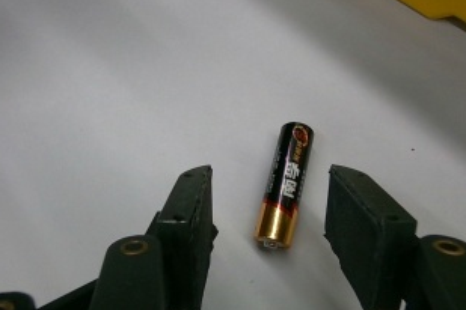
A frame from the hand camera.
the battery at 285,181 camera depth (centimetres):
12.2
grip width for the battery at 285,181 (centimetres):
1.3
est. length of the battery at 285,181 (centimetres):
5.0
